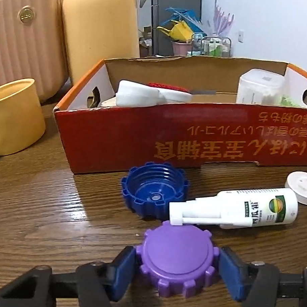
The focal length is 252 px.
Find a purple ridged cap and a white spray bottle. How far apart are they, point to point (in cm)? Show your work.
Purple ridged cap: pixel (178, 263), depth ≈ 14.7 cm
White spray bottle: pixel (240, 207), depth ≈ 17.3 cm
Gap in the image plane ≈ 5.4 cm
Depth gap = 17.3 - 14.7 = 2.6 cm
Total distance = √(gap in the image plane² + depth gap²) = √(5.4² + 2.6²) = 6.0 cm
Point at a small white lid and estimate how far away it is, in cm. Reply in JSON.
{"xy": [306, 187], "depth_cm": 21.5}
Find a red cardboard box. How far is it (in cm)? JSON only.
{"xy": [213, 145], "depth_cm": 22.9}
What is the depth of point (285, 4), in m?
0.968
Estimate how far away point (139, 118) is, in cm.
20.3
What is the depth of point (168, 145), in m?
0.225
